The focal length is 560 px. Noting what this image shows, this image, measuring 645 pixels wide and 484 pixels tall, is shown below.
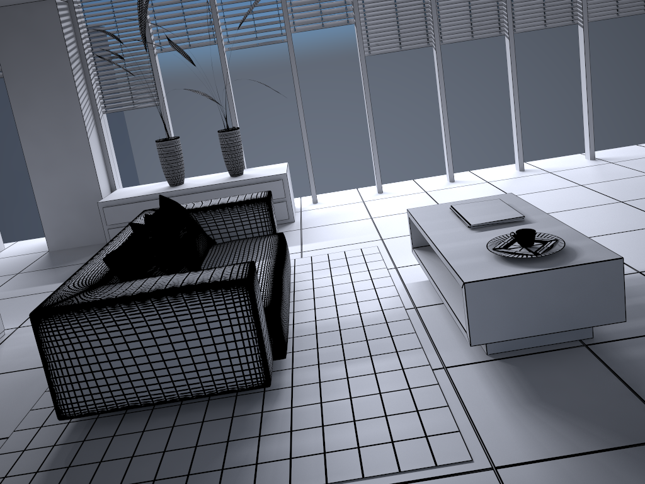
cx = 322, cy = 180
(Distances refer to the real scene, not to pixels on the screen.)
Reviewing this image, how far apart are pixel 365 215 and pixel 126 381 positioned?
113 inches

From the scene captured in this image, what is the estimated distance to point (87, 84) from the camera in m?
5.21

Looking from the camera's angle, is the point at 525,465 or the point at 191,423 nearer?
the point at 525,465

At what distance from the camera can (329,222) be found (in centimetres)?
476

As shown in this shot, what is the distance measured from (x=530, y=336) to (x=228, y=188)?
10.2ft

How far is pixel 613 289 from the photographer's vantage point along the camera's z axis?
2.25 metres

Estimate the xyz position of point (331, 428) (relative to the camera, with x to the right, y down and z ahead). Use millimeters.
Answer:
(32, 922, 2059)

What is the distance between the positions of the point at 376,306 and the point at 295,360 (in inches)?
24.4

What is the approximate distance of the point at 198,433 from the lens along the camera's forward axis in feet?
7.07

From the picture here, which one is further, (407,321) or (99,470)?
(407,321)

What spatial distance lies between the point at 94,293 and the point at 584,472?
1.86 meters

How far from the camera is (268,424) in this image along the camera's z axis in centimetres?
214

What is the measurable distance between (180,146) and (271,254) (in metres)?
2.24

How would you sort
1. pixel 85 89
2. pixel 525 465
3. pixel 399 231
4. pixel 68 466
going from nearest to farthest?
1. pixel 525 465
2. pixel 68 466
3. pixel 399 231
4. pixel 85 89

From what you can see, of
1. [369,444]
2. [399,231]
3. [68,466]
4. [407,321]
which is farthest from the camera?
[399,231]

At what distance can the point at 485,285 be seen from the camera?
2221mm

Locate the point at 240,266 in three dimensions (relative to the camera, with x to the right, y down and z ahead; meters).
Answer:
(-0.34, 0.36, 2.31)

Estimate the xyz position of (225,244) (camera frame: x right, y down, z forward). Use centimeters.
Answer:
(-62, 41, 353)

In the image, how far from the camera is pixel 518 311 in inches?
88.6

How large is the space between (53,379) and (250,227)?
157 centimetres

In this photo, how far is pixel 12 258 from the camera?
5.18 meters

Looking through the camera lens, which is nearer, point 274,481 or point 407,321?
point 274,481

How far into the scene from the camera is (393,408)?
2.12 metres
